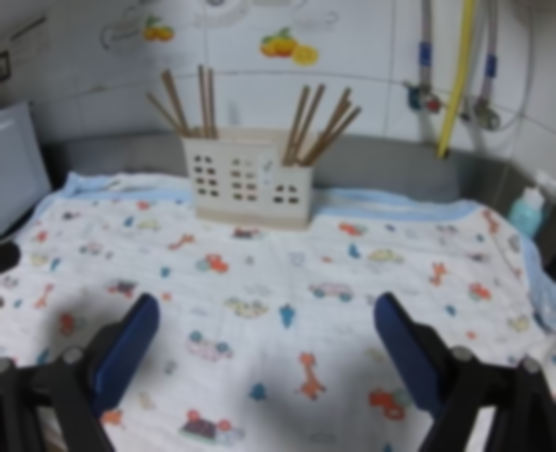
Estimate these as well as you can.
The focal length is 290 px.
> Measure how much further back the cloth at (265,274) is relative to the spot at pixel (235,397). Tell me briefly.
0.14m behind.
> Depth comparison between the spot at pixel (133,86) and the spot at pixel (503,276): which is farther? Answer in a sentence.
The spot at pixel (133,86), it's more distant.
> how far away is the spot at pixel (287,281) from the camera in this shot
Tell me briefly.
Close to 0.36m.
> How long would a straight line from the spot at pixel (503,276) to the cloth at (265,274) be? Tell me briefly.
Around 0.38m.
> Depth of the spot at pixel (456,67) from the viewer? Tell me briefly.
Maybe 0.39m.
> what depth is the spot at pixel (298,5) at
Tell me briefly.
Somewhere near 0.37m.
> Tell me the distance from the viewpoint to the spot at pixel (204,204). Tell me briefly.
Approximately 0.45m.
